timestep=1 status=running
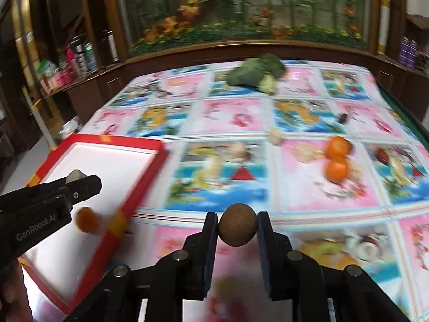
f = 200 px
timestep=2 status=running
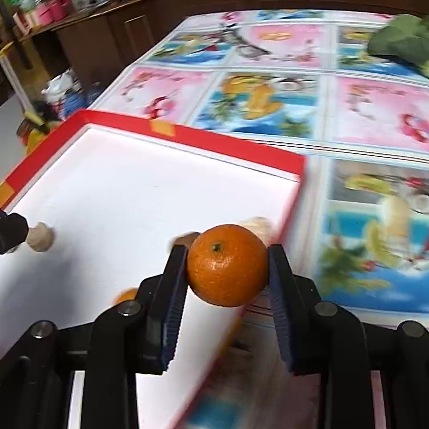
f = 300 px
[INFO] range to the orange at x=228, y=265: 9.6 cm
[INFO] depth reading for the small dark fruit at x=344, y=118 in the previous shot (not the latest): 30.6 cm
